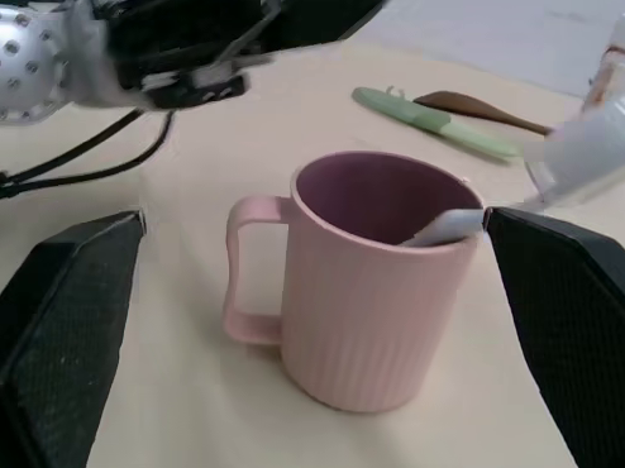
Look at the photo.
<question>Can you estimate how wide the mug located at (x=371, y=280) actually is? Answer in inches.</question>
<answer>3.8 inches.</answer>
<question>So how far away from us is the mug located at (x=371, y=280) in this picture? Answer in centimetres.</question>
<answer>18.4 centimetres.</answer>
